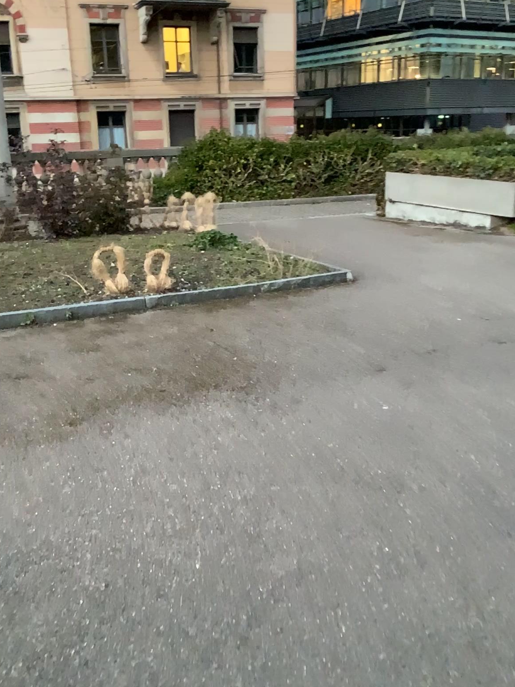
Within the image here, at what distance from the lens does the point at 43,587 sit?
2.23m

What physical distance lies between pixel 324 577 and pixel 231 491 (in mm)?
625

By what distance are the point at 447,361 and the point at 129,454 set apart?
1897 millimetres

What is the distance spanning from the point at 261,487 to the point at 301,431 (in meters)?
0.52

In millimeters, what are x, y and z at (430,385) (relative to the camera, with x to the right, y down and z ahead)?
(903, 217, 3679)

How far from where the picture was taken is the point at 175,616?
2095mm

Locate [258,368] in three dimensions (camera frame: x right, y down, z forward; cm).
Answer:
(1, 14, 400)

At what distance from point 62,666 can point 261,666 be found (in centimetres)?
54

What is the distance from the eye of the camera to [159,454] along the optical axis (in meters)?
3.07

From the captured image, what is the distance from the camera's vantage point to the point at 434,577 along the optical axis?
87.7 inches

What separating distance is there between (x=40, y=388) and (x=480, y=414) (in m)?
2.29

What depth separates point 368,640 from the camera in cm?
198

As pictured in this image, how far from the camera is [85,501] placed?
2.72m

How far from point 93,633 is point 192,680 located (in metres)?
0.35

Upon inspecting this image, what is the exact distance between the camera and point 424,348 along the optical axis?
418 cm

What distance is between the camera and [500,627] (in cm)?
201

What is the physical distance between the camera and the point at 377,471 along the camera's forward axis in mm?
2868

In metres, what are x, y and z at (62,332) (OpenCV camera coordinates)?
(-1.32, -0.08, 4.75)
